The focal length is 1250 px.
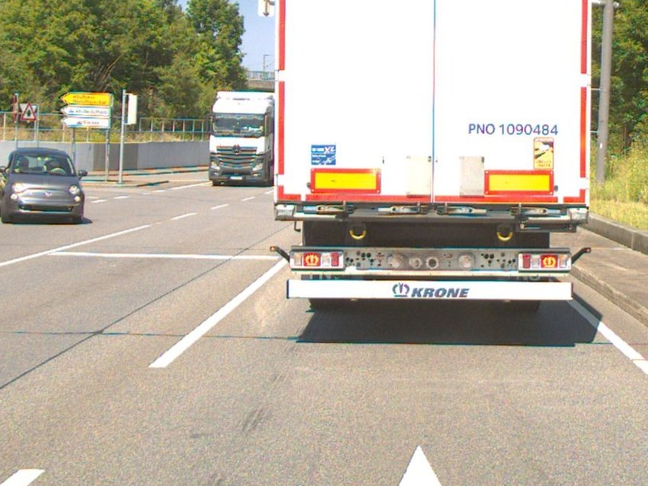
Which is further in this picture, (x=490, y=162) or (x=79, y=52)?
(x=79, y=52)

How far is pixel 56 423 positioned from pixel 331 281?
211 inches

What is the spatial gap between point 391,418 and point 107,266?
10.7 metres

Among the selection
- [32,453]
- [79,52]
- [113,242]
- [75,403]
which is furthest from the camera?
[79,52]

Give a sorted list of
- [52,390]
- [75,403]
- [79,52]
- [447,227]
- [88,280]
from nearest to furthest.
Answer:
[75,403] < [52,390] < [447,227] < [88,280] < [79,52]

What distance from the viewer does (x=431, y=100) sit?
407 inches

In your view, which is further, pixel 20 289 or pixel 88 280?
pixel 88 280

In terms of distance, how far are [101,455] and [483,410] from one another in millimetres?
2365

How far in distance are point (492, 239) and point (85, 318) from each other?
154 inches

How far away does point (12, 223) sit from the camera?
27.1 meters

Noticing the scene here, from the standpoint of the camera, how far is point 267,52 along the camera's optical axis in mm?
10014

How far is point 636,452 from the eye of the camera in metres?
6.65

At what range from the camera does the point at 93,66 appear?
70.5m

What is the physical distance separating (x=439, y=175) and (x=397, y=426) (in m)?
3.55

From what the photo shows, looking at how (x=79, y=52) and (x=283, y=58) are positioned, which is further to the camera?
(x=79, y=52)

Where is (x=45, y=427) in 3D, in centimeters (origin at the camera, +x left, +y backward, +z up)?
(156, -731, -99)

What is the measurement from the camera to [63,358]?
32.1 feet

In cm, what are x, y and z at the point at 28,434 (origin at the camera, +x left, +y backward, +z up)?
(161, -714, -100)

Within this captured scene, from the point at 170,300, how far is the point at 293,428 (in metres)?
6.38

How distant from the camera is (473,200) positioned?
393 inches

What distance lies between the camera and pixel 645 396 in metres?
8.07

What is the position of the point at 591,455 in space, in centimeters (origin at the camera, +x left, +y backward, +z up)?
(-140, -651, -107)

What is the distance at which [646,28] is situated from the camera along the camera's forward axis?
36925 millimetres
